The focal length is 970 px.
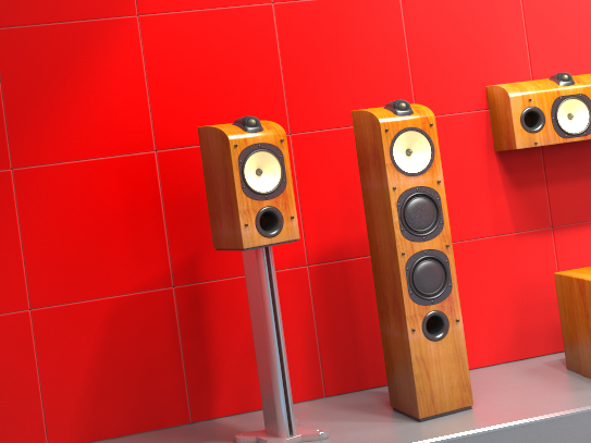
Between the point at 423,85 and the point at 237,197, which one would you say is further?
the point at 423,85

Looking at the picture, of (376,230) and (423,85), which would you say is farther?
(423,85)

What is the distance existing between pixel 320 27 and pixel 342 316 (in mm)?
1099

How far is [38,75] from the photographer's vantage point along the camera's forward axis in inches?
137

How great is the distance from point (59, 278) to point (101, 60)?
79cm

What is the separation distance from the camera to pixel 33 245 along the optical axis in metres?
3.51

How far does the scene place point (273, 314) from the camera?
3.16 metres

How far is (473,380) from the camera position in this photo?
11.8ft

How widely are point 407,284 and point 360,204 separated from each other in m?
0.62

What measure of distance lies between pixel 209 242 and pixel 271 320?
0.58m

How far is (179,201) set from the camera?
358 centimetres

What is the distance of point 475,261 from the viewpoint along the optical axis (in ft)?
12.4

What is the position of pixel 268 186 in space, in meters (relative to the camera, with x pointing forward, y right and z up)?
(3.09, -0.09, 0.11)

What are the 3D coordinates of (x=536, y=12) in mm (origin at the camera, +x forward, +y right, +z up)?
(3773, 965, 838)

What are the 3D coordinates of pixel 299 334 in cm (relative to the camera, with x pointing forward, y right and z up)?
(367, 2, -42)

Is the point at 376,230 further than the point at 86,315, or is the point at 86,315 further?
the point at 86,315

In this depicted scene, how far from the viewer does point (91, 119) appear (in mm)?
3521

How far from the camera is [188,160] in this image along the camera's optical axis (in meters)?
3.58

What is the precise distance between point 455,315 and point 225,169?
35.4 inches

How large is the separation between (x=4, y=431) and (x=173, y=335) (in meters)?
0.65

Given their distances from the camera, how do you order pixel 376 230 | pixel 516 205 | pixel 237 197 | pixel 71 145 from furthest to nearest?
1. pixel 516 205
2. pixel 71 145
3. pixel 376 230
4. pixel 237 197

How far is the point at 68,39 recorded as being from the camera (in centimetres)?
350

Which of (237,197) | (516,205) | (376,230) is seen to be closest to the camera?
(237,197)
